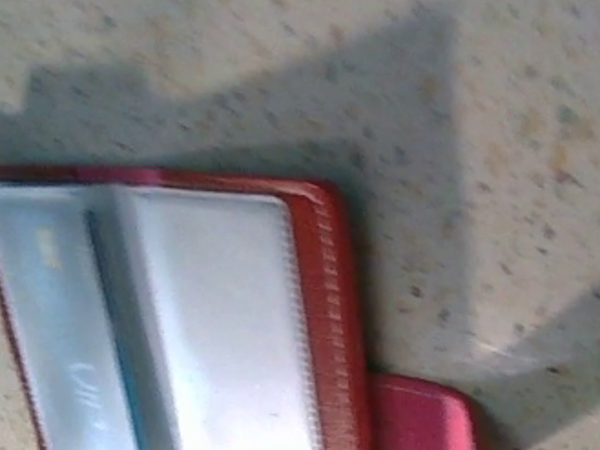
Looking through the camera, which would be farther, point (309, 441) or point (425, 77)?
point (309, 441)

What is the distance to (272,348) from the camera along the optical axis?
156 mm

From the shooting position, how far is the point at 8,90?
0.225 metres

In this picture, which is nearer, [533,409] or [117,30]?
[533,409]

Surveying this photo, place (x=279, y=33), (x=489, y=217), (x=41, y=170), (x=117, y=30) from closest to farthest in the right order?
(x=489, y=217)
(x=279, y=33)
(x=117, y=30)
(x=41, y=170)

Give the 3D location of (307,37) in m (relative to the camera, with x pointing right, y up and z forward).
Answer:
(0.002, 0.035, 0.139)

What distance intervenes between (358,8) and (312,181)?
0.033 metres

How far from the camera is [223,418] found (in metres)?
0.175

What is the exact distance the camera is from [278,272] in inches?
5.84

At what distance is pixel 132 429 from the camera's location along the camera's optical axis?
0.656ft

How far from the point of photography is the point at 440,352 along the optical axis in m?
0.133

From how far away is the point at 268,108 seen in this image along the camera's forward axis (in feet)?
0.496

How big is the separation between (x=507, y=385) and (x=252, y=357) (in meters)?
0.061

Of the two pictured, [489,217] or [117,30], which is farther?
[117,30]

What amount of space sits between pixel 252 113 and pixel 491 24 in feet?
0.192

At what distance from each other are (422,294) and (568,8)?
0.186 ft

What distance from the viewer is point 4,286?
23.2 centimetres

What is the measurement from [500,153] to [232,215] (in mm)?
62

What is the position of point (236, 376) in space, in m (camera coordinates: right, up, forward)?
(-0.015, -0.035, 0.167)

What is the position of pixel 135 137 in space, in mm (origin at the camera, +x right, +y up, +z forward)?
(-39, 21, 186)

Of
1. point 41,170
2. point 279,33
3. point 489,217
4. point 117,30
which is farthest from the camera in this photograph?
point 41,170

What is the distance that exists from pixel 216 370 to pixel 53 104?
8.9 cm

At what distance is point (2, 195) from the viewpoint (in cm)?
21.8
